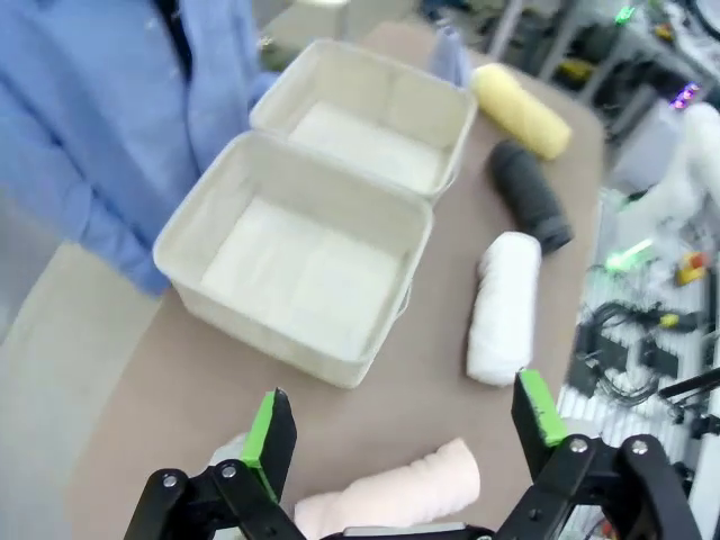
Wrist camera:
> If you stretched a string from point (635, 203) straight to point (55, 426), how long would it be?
About 78.5 in.
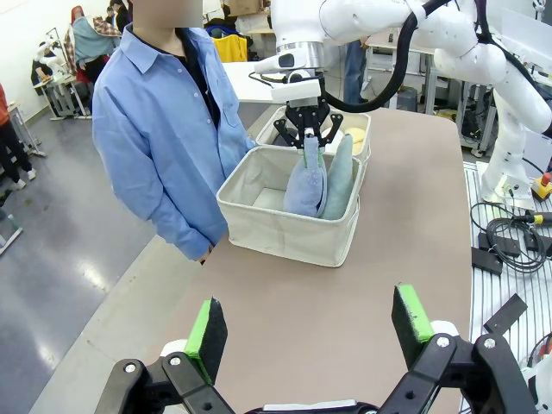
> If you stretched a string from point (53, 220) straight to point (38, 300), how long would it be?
About 35.2 in.
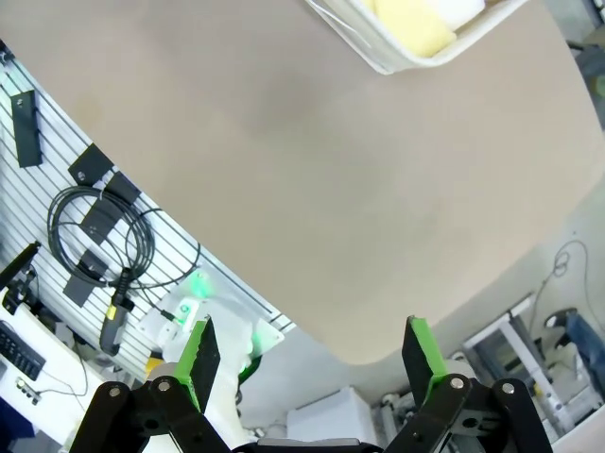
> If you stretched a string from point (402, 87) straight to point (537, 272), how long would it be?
About 71.2 in.
